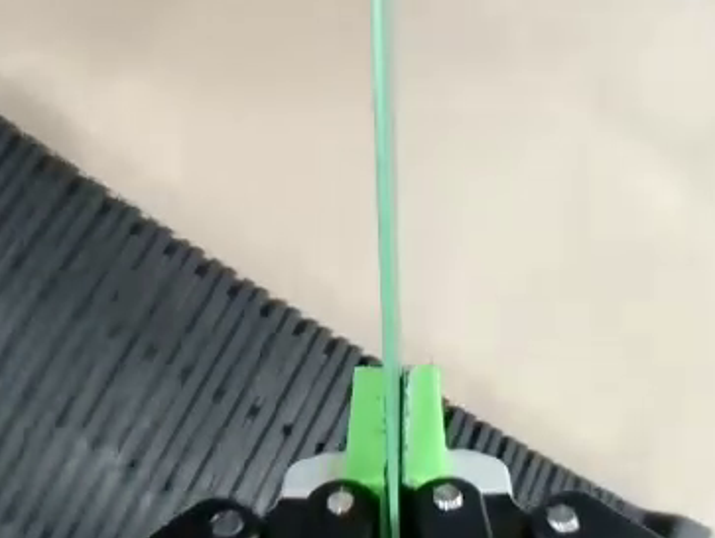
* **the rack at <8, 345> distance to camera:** 25.1 centimeters
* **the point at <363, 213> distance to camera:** 34.4 centimeters
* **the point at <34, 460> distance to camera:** 24.5 centimeters
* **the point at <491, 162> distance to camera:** 38.2 centimeters
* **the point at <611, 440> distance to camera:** 37.1 centimeters
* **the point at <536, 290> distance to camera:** 37.4 centimeters
